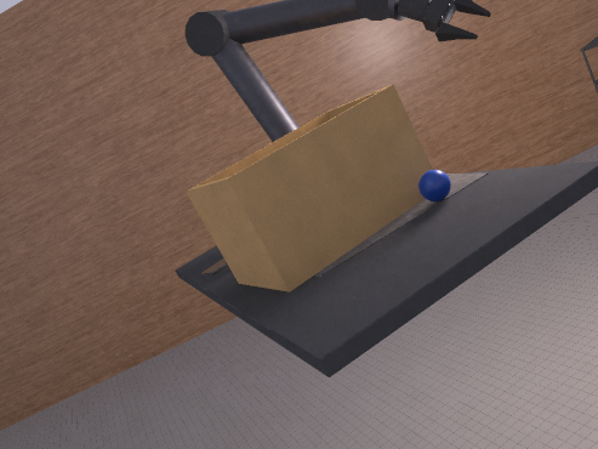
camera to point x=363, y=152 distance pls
1.133 meters
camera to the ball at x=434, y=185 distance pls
1.092 meters
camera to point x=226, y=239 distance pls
1.203 meters
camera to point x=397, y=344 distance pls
2.827 meters
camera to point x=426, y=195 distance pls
1.108 meters
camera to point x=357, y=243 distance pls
1.122 meters
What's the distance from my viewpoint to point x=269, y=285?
1.133 meters
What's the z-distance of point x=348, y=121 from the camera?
1.121 meters
